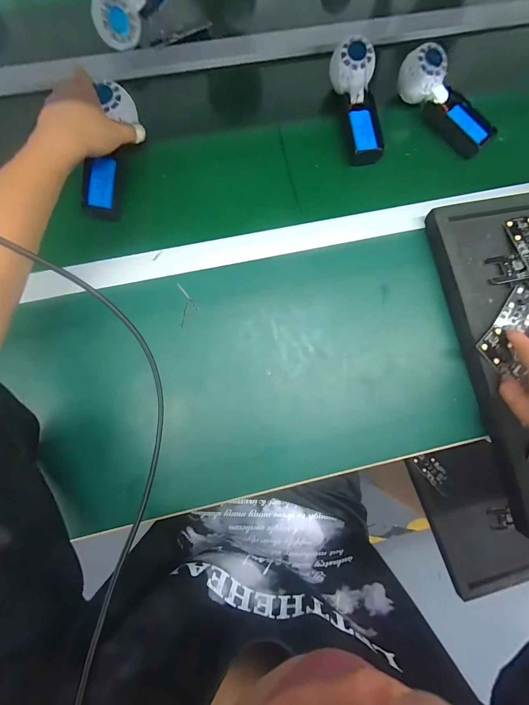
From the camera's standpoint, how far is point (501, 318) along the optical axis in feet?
1.234

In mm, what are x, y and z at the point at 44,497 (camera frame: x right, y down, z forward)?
(-200, 133, 261)

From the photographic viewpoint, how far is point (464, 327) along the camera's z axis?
372mm

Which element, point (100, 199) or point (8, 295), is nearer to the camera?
point (8, 295)

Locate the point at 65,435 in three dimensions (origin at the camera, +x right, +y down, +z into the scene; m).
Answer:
(-0.244, 0.102, 0.353)

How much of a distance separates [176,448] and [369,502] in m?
0.934

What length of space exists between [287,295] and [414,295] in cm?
17.3

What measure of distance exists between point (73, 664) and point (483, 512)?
2.162 feet

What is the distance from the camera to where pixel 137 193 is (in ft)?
1.574

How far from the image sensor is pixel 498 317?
37.8 cm

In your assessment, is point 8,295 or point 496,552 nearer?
point 8,295

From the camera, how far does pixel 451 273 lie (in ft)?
1.243

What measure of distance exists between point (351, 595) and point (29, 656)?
295 mm

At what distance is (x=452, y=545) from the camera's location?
535 mm

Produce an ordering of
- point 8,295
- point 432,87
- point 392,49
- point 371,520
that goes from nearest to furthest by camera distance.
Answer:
1. point 8,295
2. point 432,87
3. point 392,49
4. point 371,520

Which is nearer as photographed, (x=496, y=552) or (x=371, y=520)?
(x=496, y=552)

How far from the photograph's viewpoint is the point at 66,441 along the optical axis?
353mm

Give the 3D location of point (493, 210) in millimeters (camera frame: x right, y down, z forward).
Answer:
(319, -197, 399)

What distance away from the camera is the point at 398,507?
992mm

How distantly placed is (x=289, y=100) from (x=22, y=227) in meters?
1.149

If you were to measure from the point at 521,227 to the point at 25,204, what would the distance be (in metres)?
0.599

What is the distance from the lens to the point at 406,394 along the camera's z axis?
375mm

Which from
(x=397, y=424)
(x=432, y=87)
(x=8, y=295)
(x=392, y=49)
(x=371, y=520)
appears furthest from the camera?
(x=371, y=520)
